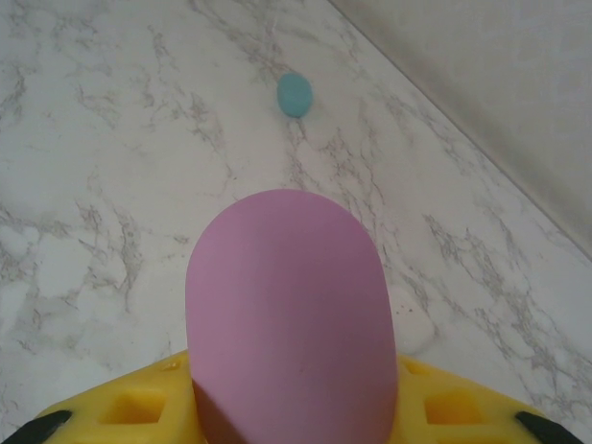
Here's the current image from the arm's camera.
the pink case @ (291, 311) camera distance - 0.072 meters
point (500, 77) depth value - 0.511 meters
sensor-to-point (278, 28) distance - 0.583 meters
